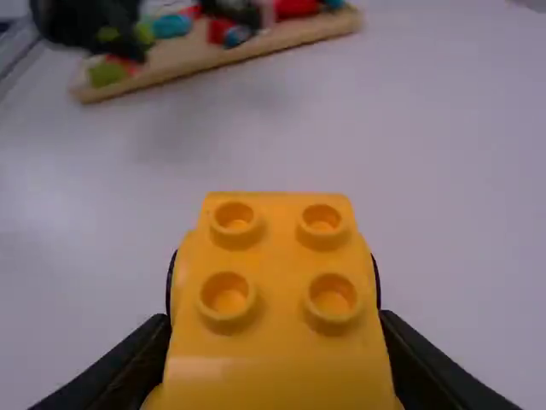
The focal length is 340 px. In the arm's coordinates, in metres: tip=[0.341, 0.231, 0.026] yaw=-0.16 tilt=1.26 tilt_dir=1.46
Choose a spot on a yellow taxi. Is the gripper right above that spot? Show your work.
Yellow taxi: at (276, 330)
Where the gripper would land: (276, 331)
Gap right in the image ~ 0.004 m
Gap up in the image ~ -0.013 m
Image right, in the arm's axes = (cos(yaw), sin(yaw)) = (cos(-0.16), sin(-0.16)) = (0.987, -0.159)
Image up, in the arm's axes = (-sin(yaw), cos(yaw)) = (0.159, 0.987)
Move = gap right * image right + gap up * image up = 0.004 * (0.987, -0.159) + (-0.013) * (0.159, 0.987) = (0.002, -0.013) m
Goal = tip + move = (0.341, 0.231) + (0.002, -0.013) = (0.343, 0.218) m
Distance to move = sqrt(0.002**2 + (-0.013)**2) = 0.013 m
Lined up (within 0.02 m)? 0.013 < 0.02, so yes
